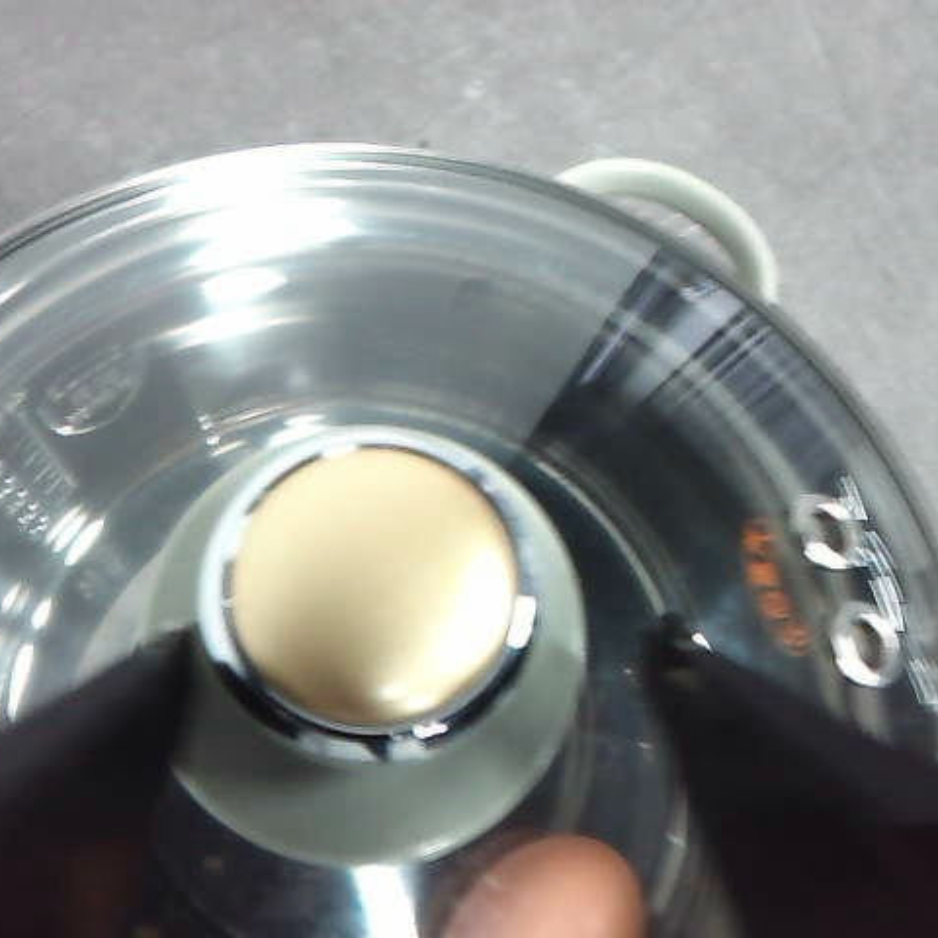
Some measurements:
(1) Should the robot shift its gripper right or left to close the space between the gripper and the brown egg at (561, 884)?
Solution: Right.
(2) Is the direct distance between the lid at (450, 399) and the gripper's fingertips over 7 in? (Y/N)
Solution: N.
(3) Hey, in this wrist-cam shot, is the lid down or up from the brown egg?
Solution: Up.
